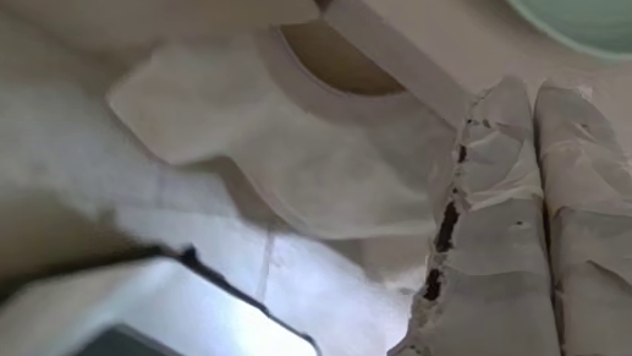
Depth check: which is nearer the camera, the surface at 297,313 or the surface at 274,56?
the surface at 274,56
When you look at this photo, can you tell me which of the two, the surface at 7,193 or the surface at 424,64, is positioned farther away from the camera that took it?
the surface at 7,193
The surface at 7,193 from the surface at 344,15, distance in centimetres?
93.4cm
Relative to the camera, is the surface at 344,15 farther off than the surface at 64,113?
no
